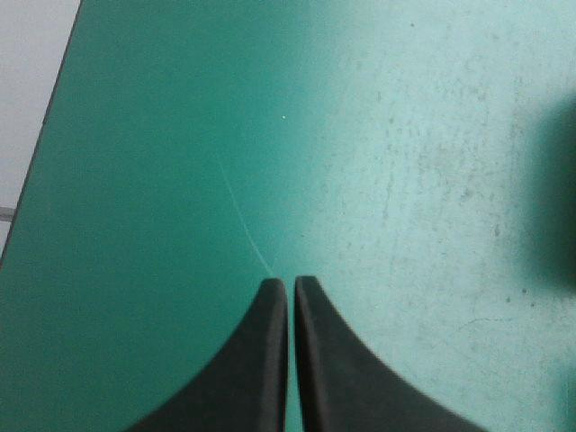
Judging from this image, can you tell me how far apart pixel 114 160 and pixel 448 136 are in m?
0.250

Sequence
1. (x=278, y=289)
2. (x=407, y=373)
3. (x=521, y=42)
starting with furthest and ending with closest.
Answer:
(x=521, y=42) → (x=407, y=373) → (x=278, y=289)

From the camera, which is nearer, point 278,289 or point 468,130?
point 278,289

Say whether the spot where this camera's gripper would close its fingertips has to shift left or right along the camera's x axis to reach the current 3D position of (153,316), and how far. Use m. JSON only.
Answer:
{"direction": "left", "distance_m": 0.093}

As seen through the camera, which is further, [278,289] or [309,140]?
[309,140]

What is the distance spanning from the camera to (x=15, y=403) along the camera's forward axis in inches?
11.84

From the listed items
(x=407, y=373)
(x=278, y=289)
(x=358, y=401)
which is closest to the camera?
(x=358, y=401)

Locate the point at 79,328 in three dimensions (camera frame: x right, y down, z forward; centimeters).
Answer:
(-14.1, 9.3, 31.0)

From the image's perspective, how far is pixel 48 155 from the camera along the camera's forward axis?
334mm

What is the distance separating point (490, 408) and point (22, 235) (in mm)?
345

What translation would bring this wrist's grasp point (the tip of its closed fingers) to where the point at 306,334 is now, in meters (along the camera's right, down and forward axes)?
(0.003, -0.004, -0.032)

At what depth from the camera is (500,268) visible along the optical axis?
1.041 feet

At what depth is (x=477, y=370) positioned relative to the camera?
0.304 meters

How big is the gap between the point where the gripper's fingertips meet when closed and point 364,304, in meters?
0.203

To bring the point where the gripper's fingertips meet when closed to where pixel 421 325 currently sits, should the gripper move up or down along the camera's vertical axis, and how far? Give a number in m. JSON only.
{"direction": "down", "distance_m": 0.060}

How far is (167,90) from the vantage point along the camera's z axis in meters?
0.344

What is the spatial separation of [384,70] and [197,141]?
0.154 metres

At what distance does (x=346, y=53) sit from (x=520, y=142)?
14.7 centimetres

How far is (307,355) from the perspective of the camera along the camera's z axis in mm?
83

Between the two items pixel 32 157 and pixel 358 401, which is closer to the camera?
pixel 358 401

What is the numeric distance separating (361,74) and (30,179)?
0.854 ft

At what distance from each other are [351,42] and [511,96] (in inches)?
5.07

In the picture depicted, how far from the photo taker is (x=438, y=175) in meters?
0.330

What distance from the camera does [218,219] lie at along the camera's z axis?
0.325m

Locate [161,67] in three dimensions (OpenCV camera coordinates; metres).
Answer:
(-0.095, -0.098, 0.347)

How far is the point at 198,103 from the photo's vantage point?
34.2cm

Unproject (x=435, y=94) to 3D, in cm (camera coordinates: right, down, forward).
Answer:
(11.5, -7.6, 34.3)
